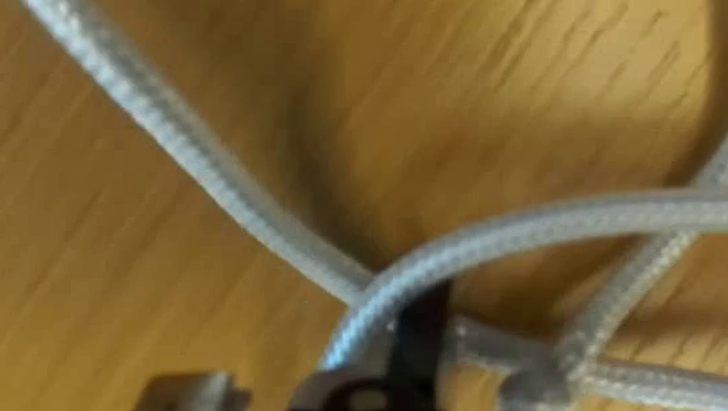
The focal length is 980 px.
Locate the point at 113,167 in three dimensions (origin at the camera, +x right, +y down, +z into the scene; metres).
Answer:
(-0.036, -0.006, 0.156)

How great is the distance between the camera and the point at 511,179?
16.0 centimetres

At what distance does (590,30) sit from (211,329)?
7.7 centimetres

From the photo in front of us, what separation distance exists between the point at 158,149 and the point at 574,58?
0.066 m

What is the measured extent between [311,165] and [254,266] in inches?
0.72

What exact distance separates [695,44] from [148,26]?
0.086 m

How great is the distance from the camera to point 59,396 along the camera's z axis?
162 millimetres

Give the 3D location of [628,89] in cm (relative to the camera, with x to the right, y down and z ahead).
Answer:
(4.3, -1.9, 15.8)

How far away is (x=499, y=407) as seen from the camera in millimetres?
163

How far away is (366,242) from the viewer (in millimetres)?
161

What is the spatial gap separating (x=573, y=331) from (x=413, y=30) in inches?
2.21

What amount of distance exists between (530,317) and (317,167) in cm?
4.3

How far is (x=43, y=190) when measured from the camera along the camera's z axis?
15.6cm

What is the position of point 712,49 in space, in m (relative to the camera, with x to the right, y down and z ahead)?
(0.058, -0.026, 0.157)

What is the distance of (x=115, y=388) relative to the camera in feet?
0.535

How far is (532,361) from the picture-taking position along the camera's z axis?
0.531ft

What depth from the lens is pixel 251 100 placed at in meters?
0.155

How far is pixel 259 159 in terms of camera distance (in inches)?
6.17
